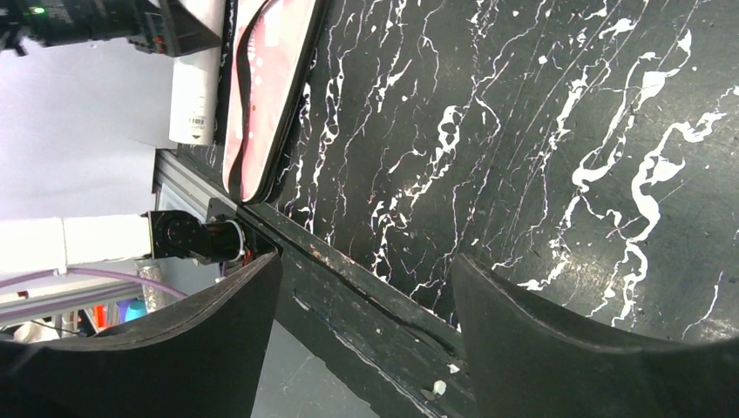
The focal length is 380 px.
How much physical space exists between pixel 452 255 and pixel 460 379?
0.414 ft

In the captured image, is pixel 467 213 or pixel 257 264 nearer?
pixel 257 264

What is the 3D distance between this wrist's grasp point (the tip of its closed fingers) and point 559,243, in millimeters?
224

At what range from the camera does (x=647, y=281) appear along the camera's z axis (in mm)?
273

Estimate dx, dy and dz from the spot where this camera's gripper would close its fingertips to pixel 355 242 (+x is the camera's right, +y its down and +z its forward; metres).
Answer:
(-0.016, 0.015, 0.302)

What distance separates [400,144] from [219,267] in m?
0.424

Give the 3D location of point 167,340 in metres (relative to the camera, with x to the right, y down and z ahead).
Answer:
(-0.037, 0.023, 0.068)

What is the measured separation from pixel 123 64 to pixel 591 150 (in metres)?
0.740

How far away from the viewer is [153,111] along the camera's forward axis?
724mm

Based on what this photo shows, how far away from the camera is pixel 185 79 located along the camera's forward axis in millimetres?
563

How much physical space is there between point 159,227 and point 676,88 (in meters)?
0.544

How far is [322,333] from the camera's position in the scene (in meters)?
0.496

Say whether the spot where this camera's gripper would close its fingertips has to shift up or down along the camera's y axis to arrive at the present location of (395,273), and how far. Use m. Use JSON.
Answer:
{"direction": "down", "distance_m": 0.046}

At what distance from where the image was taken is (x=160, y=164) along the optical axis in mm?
773

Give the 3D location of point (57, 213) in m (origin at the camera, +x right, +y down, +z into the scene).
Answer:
(-0.571, 0.002, 0.679)

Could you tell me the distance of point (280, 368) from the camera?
22.10 inches

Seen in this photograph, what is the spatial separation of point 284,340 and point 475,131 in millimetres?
399

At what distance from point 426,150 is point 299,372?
36.4 cm

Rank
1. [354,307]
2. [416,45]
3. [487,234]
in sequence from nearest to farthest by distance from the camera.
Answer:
[487,234] < [416,45] < [354,307]

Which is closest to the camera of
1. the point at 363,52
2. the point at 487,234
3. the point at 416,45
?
the point at 487,234

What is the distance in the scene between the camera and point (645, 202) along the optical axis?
0.888 feet

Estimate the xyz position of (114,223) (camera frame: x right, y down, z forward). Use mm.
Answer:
(-321, 13, 469)

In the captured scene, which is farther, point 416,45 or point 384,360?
point 384,360

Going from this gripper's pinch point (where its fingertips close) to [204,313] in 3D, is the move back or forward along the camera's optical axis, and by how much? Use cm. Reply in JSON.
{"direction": "back", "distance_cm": 6.4}

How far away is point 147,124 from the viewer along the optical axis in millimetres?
728

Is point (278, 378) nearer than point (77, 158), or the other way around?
point (278, 378)

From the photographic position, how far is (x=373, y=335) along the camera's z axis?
446 millimetres
